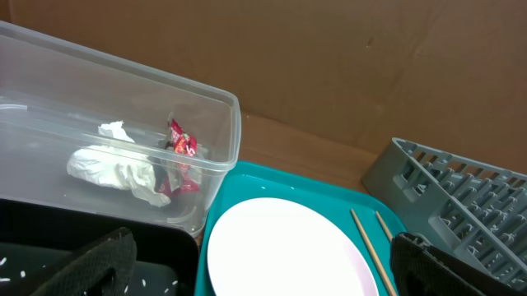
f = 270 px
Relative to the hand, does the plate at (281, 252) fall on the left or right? Right.
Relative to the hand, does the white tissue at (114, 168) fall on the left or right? Left.
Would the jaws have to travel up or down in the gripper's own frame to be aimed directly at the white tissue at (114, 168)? Down.
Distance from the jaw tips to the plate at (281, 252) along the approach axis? Roughly 148mm.
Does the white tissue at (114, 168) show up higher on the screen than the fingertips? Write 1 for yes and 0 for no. 1.
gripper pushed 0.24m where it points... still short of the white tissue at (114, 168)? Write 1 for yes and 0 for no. 0
